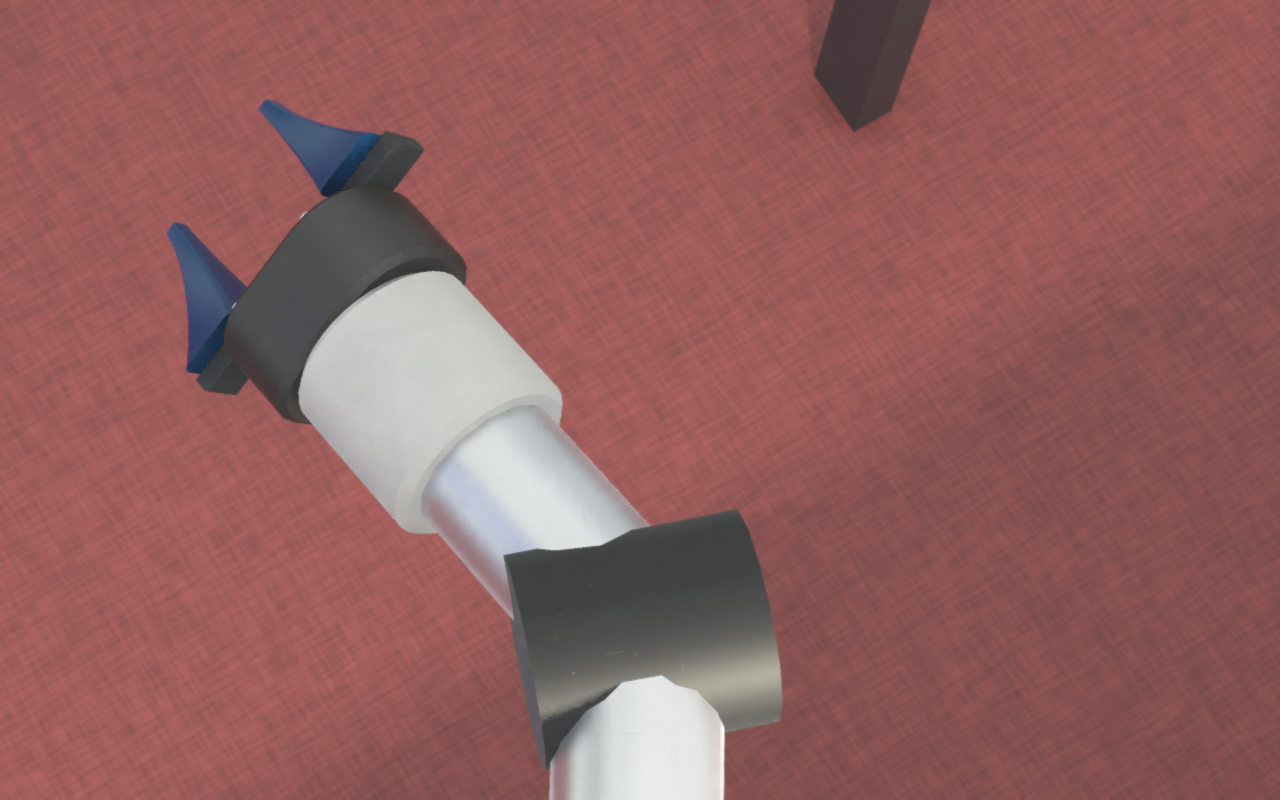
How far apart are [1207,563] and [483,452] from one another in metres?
1.165

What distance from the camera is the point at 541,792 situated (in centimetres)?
176.7

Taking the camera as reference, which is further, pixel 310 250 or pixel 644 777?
pixel 310 250

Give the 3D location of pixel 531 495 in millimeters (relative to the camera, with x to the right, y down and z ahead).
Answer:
(-30, 26, 748)

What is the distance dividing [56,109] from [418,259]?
3.823ft

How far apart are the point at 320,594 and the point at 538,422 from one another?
1.054m

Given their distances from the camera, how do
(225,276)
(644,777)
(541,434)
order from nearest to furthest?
(644,777) < (541,434) < (225,276)

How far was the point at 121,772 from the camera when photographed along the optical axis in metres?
1.756

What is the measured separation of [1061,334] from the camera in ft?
6.167

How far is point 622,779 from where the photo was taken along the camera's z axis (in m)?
0.711

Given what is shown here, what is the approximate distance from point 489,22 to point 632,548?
1.232 meters

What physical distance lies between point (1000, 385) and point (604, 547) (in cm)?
115.8

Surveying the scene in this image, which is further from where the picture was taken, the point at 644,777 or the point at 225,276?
the point at 225,276

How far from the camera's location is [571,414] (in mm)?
1843

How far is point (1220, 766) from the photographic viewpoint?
1.797m

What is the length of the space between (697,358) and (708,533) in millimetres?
1124

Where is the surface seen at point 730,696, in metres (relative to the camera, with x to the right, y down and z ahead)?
(0.024, 0.079, 0.730)

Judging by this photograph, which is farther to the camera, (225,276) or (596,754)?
(225,276)

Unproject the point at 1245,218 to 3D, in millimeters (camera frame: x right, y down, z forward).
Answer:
(421, -126, 1913)

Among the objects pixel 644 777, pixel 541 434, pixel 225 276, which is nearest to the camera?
pixel 644 777

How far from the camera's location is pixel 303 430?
6.002 feet

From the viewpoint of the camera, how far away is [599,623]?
0.721 m

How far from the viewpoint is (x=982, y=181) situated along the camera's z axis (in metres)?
1.910
